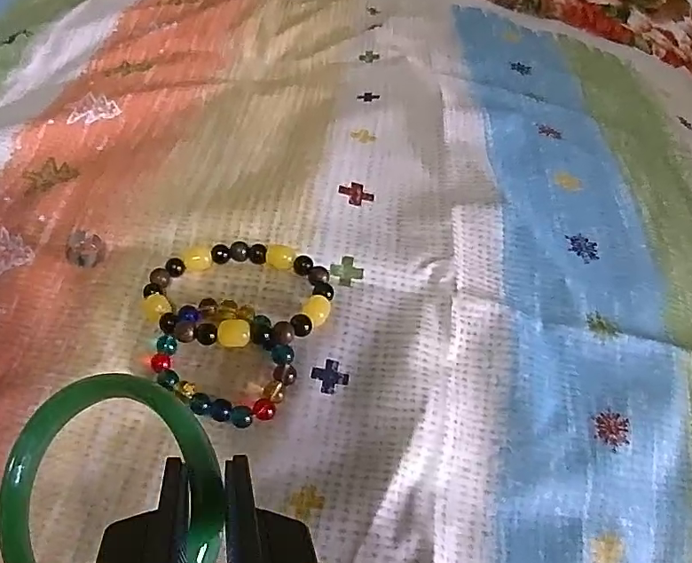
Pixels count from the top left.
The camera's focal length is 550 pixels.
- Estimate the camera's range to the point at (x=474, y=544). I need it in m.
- About 0.197m.
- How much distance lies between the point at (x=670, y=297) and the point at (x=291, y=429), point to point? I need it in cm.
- About 24.9cm.
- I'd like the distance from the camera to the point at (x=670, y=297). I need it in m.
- About 0.300m.
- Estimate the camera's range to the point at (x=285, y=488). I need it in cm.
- About 20.4cm.
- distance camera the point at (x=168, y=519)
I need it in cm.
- About 8.6cm.
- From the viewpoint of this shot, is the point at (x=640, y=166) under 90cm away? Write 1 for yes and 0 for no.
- 1
